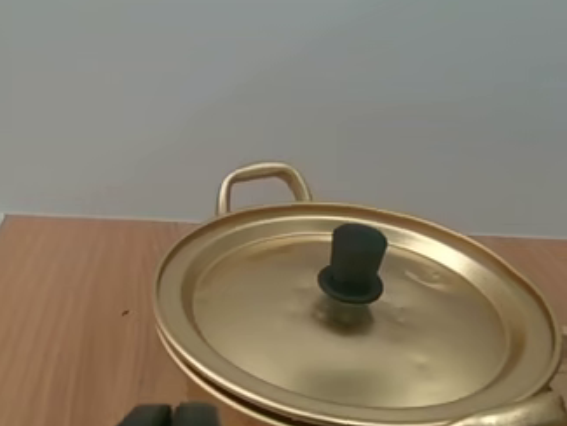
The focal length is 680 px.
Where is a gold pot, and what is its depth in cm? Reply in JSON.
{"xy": [372, 346], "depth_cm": 25.9}
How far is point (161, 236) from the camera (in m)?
0.476
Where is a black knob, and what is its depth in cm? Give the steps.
Position in the image: (349, 280)
Edge pixels: (348, 303), (355, 224)
Size in the image = sqrt((355 - 348)^2 + (303 - 224)^2) = 79 px
Actual size: about 3.2 cm
Depth = focal length * actual size / size in the image = 680 * 3.2 / 79 = 27.5 cm
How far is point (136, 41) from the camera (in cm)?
42.7
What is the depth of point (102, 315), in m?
0.391
